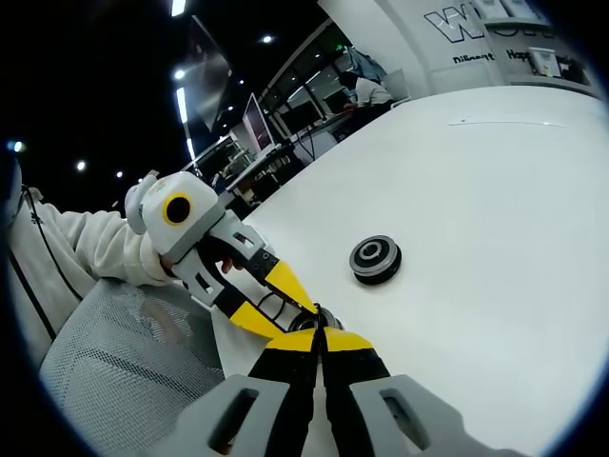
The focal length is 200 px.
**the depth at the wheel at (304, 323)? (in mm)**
134 millimetres.

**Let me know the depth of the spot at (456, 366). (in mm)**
71 millimetres.

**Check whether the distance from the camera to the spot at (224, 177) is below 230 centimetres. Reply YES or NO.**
NO.

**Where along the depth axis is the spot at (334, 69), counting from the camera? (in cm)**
270.0 centimetres.

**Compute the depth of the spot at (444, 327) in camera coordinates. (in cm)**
9.3 centimetres.

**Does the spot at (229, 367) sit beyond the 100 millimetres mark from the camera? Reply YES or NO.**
YES.

